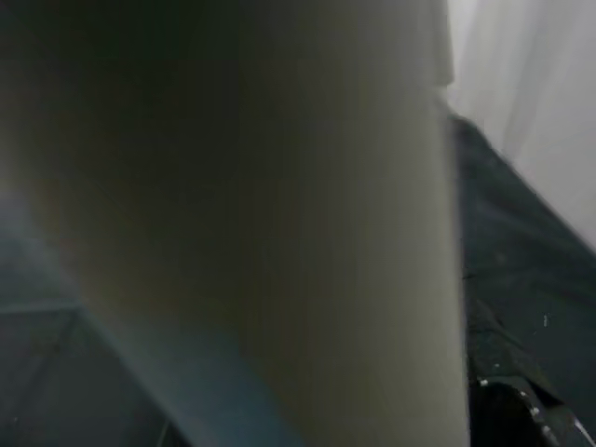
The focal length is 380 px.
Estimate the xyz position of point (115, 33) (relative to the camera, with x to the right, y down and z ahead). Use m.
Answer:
(-0.031, -0.031, 0.064)

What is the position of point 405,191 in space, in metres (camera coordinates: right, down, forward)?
(0.016, -0.004, 0.056)

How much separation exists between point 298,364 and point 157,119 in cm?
3.9

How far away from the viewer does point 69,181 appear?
0.168ft

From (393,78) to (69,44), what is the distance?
0.055 metres

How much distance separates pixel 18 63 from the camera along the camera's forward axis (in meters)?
0.067

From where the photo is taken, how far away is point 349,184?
5.2 centimetres

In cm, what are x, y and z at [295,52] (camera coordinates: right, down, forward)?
(0.0, -2.1, 4.8)

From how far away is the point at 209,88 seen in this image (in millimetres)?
67

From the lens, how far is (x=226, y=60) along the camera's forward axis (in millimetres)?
65

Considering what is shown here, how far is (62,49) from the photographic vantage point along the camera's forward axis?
6.5cm

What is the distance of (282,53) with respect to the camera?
4.7cm

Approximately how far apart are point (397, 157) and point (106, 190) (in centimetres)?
4.1

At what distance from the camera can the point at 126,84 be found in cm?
6.6

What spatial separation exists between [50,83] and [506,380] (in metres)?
0.094

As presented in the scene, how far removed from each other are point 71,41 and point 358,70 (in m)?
0.050

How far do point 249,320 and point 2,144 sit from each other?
0.042 metres

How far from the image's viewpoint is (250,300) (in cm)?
5.5
